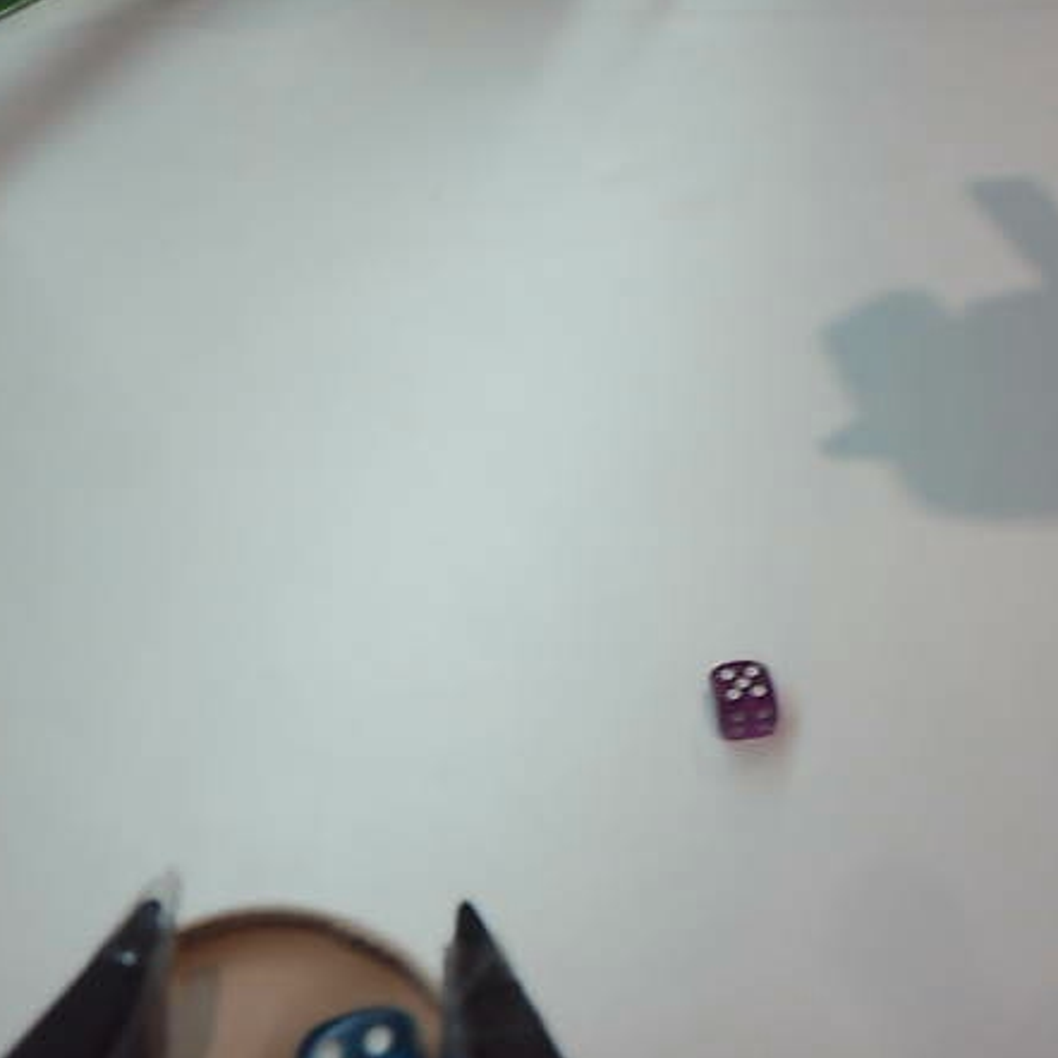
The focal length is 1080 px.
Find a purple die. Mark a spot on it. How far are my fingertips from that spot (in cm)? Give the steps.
Where the fingertips would meet: pixel (304, 945), depth: about 9.5 cm
Purple die: pixel (743, 688), depth: about 22.2 cm
Forward = object depth - fingertip depth = 22.2 - 9.5 = 12.7 cm
Right of the fingertips: about 7.7 cm
Down from the fingertips: about -0.2 cm
Total distance = sqrt(forward^2 + right^2 + down^2) = sqrt(12.7^2 + 7.7^2 + (-0.2)^2) = 14.9 cm
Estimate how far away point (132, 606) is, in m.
0.288
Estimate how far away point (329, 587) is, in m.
0.279
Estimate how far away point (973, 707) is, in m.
0.222
